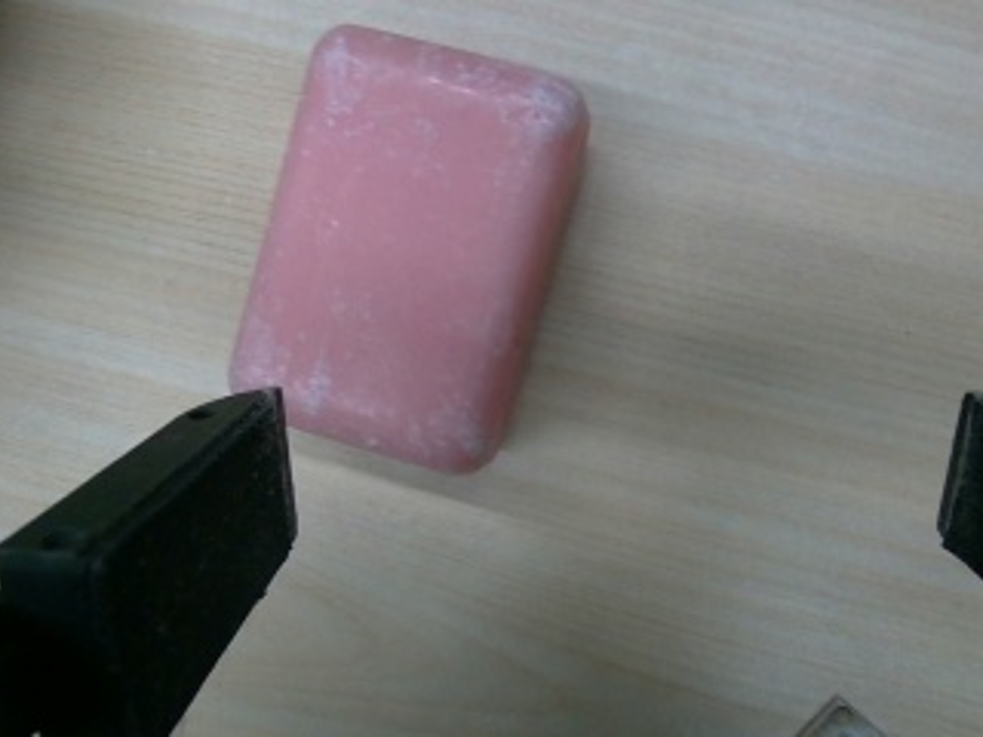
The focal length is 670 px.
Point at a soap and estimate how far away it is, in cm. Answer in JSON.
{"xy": [428, 191], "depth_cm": 12.0}
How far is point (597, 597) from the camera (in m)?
0.149
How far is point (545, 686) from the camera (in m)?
0.151
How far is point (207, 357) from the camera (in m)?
0.156
